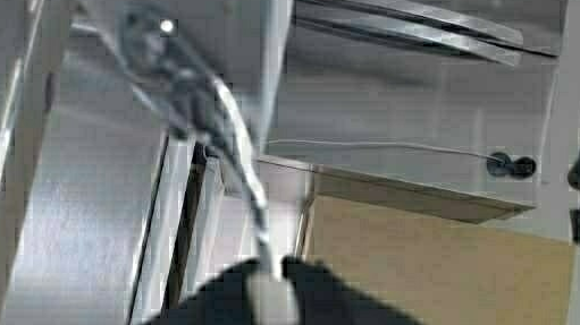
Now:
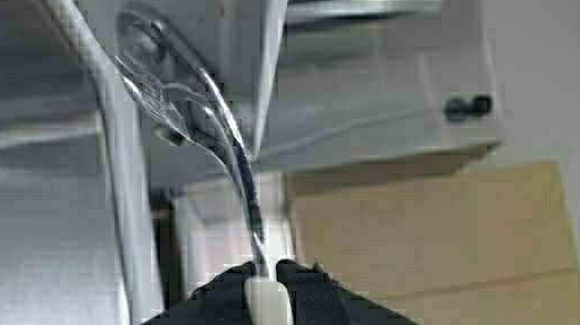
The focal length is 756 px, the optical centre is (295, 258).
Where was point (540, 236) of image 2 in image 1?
[537, 309]
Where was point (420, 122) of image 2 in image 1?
[460, 164]
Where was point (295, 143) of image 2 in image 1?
[337, 145]
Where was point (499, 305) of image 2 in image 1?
out of view
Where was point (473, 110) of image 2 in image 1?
[515, 172]
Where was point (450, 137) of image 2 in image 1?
[484, 187]
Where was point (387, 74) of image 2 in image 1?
[444, 109]
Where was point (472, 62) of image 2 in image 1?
[527, 124]
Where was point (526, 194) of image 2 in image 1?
[536, 265]
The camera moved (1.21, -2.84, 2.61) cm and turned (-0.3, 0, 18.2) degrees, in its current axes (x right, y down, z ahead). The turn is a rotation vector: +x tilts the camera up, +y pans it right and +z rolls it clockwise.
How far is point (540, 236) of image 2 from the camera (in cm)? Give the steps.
Same point in image 1: (537, 309)
Lens distortion: small
Corrected for the turn = (537, 309) rotated by (0.3, 0, -18.2) degrees = (540, 227)
Shift in y = 227 - 236 = -9 px, too small to triangulate
Depth ≈ 260.9 cm
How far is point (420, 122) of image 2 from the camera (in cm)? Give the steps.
Same point in image 1: (460, 164)
Lens distortion: small
Corrected for the turn = (460, 164) rotated by (0.3, 0, -18.2) degrees = (422, 113)
Shift in y = 113 - 122 = -9 px, too small to triangulate
Depth ≈ 218.3 cm
